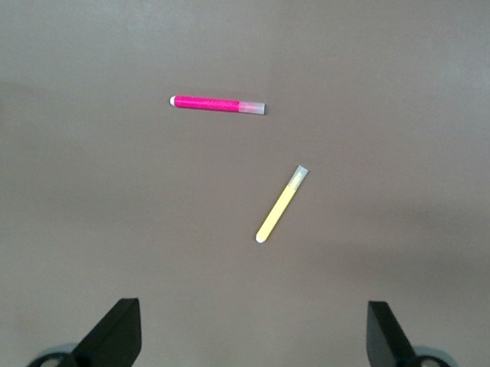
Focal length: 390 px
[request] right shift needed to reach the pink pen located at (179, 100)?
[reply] No.
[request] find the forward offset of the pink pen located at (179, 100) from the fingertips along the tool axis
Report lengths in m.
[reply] Approximately 0.403 metres.
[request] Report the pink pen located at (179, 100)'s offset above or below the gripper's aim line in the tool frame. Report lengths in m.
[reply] Up by 0.112 metres.
